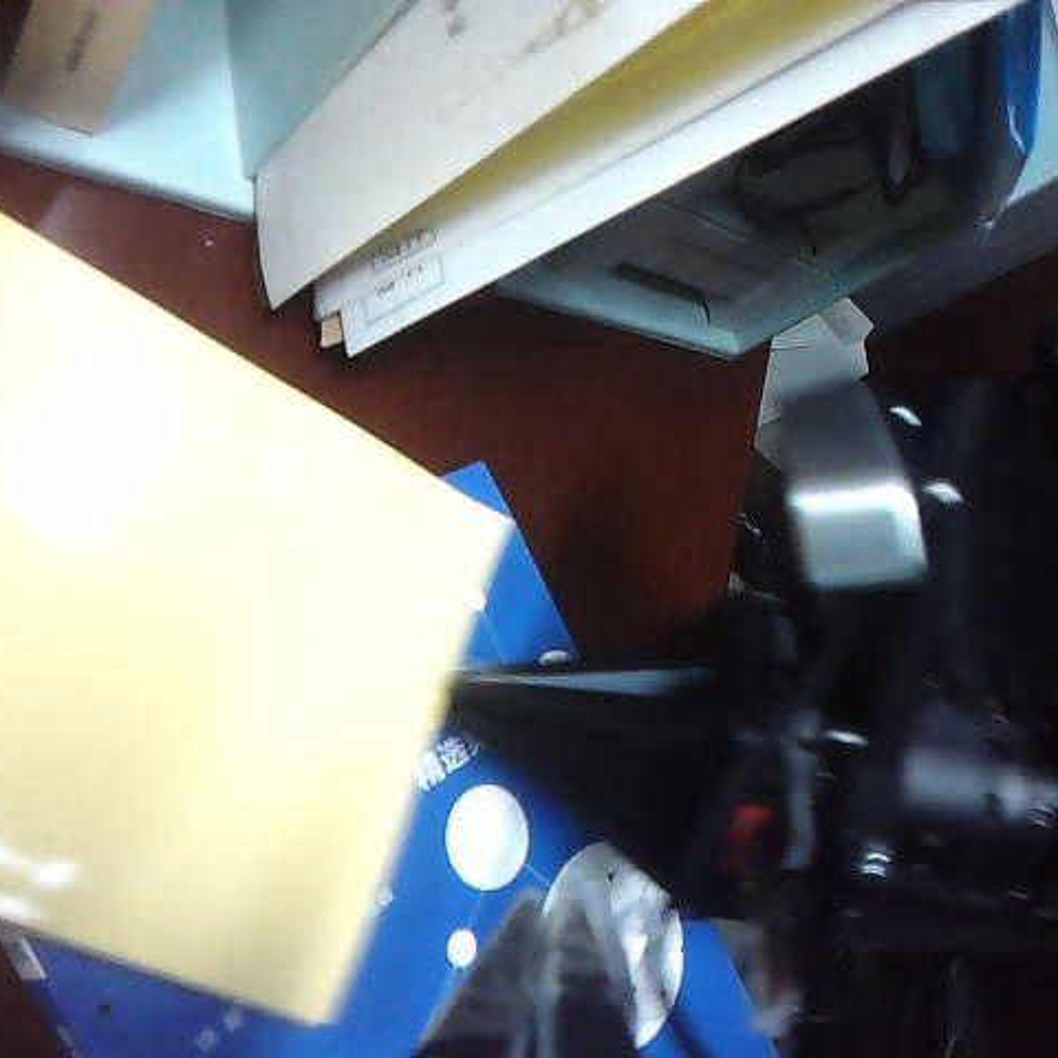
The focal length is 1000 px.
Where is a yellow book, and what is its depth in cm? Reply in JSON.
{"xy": [197, 611], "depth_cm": 23.0}
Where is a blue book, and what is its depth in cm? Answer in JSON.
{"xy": [492, 838], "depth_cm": 28.0}
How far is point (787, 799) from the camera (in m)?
0.239
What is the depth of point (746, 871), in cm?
24.6
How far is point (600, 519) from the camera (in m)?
0.373
